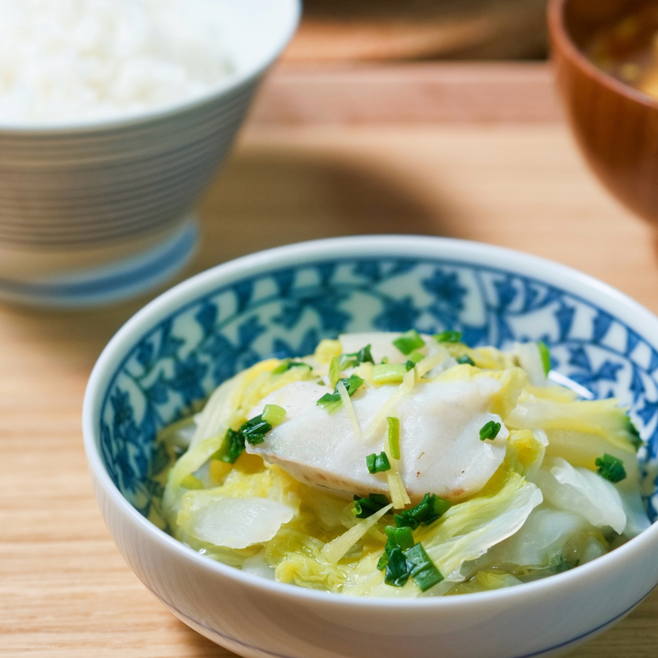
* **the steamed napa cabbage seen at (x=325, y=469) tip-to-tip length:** 4.0 inches.
